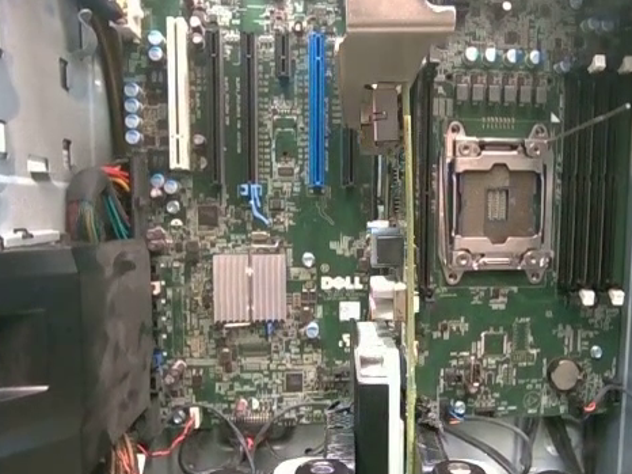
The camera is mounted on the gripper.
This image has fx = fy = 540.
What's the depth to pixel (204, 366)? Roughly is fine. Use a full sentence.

The distance between the lens and pixel (204, 366) is 0.34 m.

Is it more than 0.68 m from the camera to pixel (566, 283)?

No.

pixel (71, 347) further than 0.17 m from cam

Yes.

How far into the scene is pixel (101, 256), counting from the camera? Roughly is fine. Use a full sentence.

The camera is separated from pixel (101, 256) by 0.25 m.

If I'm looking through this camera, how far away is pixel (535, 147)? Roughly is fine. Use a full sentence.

The depth of pixel (535, 147) is 0.33 m.

